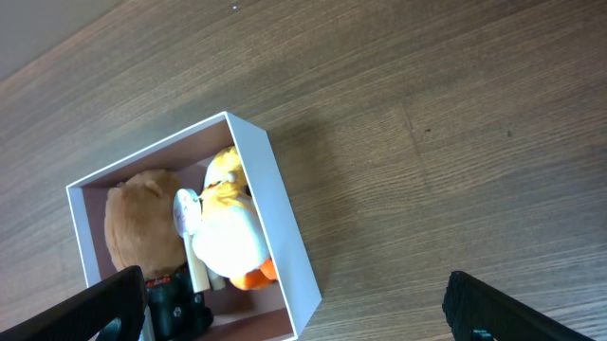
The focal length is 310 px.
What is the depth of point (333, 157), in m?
0.325
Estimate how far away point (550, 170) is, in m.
0.271
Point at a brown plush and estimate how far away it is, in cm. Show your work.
Pixel: (144, 242)
Edge pixels: (140, 173), (147, 278)
Apparent span = √((147 - 140)² + (278 - 173)²) = 105 px
True span ≈ 10.3 cm
Depth = focal length · true span / apparent span = 310 · 10.3 / 105 = 30.4 cm
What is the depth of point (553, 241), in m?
0.267
